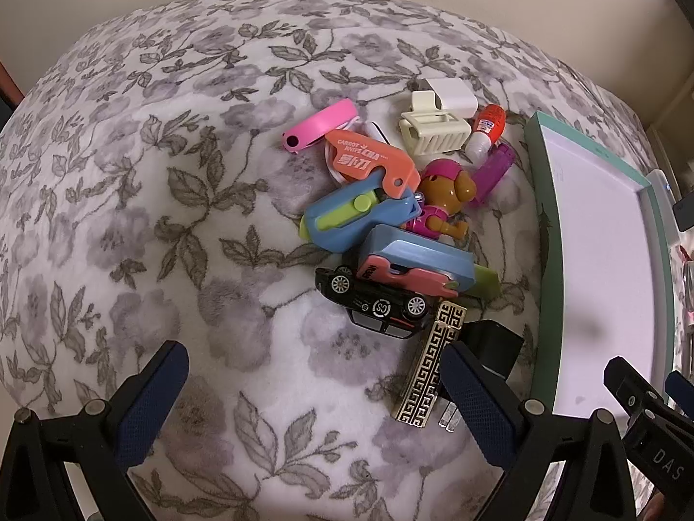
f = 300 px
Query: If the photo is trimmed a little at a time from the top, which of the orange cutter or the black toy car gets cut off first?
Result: The orange cutter.
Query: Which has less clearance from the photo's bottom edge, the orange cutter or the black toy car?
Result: The black toy car.
